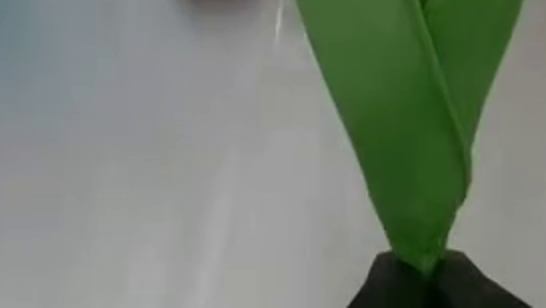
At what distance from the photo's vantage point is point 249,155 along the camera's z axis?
32.5 centimetres

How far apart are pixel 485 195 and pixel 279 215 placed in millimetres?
101

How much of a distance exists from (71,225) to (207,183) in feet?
0.218

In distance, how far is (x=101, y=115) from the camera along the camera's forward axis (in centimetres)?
33.9

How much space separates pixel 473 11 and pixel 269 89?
0.246 m

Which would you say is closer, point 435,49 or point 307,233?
point 435,49

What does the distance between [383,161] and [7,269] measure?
26.5cm

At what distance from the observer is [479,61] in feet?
0.312

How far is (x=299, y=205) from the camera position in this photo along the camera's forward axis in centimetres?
31.5

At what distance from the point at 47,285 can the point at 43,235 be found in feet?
0.079

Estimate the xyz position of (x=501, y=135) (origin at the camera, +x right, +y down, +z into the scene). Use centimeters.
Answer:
(11.6, -1.0, 31.9)

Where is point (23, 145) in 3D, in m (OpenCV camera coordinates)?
(-0.121, -0.004, 0.336)

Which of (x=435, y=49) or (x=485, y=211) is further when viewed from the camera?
(x=485, y=211)

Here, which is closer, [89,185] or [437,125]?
[437,125]

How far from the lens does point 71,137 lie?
33.6cm

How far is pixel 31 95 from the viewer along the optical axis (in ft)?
1.132

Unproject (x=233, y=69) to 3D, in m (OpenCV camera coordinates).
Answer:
(-0.019, -0.043, 0.342)

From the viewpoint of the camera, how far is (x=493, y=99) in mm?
326

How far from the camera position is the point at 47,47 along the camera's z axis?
0.354 meters

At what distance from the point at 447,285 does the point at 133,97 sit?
27.4cm

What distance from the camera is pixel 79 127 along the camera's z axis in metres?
0.337
